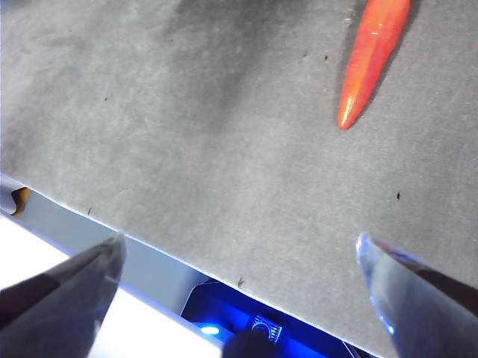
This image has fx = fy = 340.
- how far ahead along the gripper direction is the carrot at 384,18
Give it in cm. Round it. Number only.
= 23
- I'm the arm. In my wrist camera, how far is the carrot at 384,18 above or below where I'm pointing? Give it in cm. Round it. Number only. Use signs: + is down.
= -10
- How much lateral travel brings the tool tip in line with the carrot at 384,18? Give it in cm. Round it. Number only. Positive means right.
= 13
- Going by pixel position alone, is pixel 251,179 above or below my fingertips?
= above
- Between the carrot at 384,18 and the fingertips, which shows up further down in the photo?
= the fingertips
